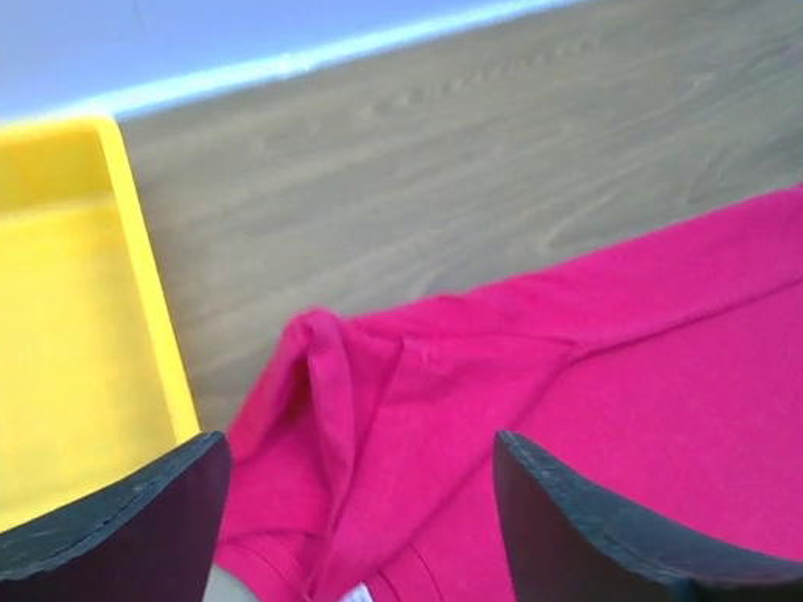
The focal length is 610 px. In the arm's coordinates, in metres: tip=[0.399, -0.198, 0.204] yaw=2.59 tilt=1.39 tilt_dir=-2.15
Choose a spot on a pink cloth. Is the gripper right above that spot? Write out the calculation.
Pink cloth: at (693, 361)
Where the gripper would land: (330, 576)
Offset right in the image ≈ 0.236 m
Offset up in the image ≈ 0.141 m
Image right, in the arm's axes = (cos(yaw), sin(yaw)) = (cos(2.59), sin(2.59)) = (-0.852, 0.524)
Image up, in the arm's axes = (-sin(yaw), cos(yaw)) = (-0.524, -0.852)
Move = offset right · image right + offset up · image up = 0.236 · (-0.852, 0.524) + 0.141 · (-0.524, -0.852) = (-0.275, 0.004) m
Target = tip + move = (0.399, -0.198) + (-0.275, 0.004) = (0.124, -0.194) m
Length of the move = √((-0.275)² + 0.004²) = 0.275 m
Lined up (within 0.02 m)? 0.275 ≥ 0.02, so no
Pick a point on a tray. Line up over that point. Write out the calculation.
Tray: at (35, 385)
Where the gripper would land: (330, 576)
Offset right in the image ≈ -0.172 m
Offset up in the image ≈ 0.106 m
Image right, in the arm's axes = (cos(yaw), sin(yaw)) = (cos(2.59), sin(2.59)) = (-0.852, 0.524)
Image up, in the arm's axes = (-sin(yaw), cos(yaw)) = (-0.524, -0.852)
Move = offset right · image right + offset up · image up = -0.172 · (-0.852, 0.524) + 0.106 · (-0.524, -0.852) = (0.091, -0.180) m
Target = tip + move = (0.399, -0.198) + (0.091, -0.180) = (0.490, -0.378) m
Length of the move = √(0.091² + (-0.180)²) = 0.202 m
Lined up before the move (within 0.02 m)? 0.202 ≥ 0.02, so no
